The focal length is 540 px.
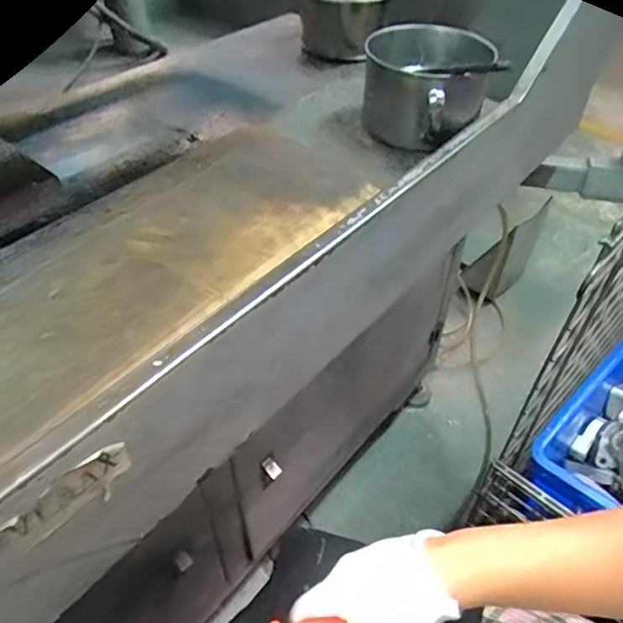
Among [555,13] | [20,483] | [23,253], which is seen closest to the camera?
[20,483]

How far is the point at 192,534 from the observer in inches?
27.58

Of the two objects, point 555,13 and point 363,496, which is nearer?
point 555,13

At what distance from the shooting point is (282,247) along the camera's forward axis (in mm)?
441

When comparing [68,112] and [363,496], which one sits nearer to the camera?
[68,112]

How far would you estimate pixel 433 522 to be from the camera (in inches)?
45.88

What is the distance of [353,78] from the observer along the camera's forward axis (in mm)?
689

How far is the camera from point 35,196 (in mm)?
457

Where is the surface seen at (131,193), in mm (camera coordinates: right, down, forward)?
(-159, -104, 481)

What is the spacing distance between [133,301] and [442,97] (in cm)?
33.7

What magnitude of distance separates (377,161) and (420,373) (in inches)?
28.31

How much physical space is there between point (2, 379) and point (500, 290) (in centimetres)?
161.4

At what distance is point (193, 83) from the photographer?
0.719 m

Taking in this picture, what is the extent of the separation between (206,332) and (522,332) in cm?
138.7

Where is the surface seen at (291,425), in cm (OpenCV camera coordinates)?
(-2.9, 16.8, 80.5)

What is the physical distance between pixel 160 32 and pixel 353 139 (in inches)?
29.42

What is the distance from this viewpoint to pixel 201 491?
0.686m

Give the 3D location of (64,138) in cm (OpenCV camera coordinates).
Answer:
(-28.3, -19.9, 62.3)

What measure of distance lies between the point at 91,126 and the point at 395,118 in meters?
0.353

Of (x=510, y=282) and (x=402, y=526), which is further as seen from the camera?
(x=510, y=282)

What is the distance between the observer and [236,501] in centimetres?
77.7

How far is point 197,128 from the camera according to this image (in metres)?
0.630

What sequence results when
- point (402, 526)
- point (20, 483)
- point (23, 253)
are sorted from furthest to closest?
point (402, 526) > point (23, 253) > point (20, 483)
